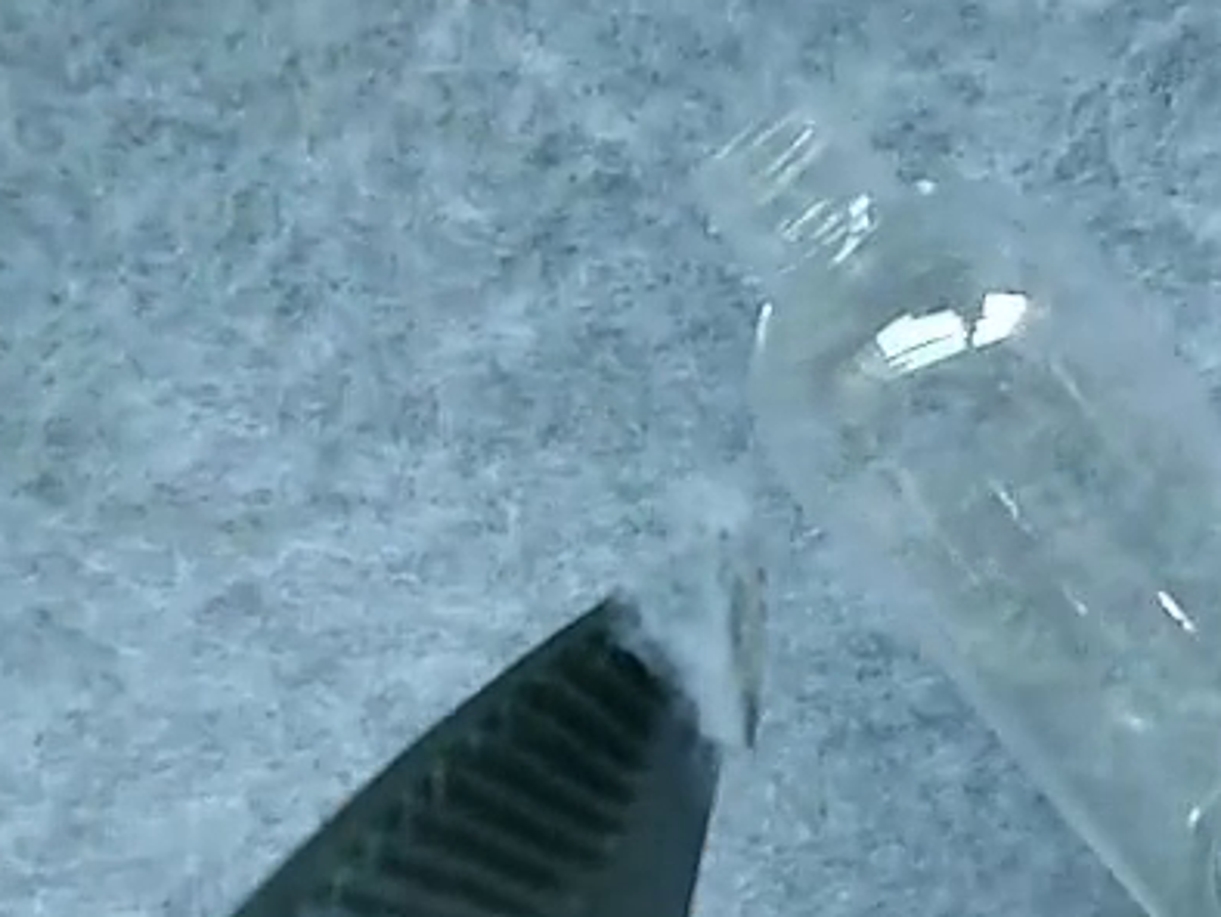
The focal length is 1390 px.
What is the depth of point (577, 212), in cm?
16.5
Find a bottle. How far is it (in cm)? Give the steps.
Position in the image: (977, 407)
Opposite edges: (931, 656), (1216, 418)
Size in pixels = sqrt((1216 - 931)^2 + (656 - 418)^2) = 371 px
True size: about 4.8 cm
Depth = focal length * true size / size in pixels = 1390 * 4.8 / 371 = 18.0 cm
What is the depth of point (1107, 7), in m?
0.163
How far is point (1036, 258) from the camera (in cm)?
17.0
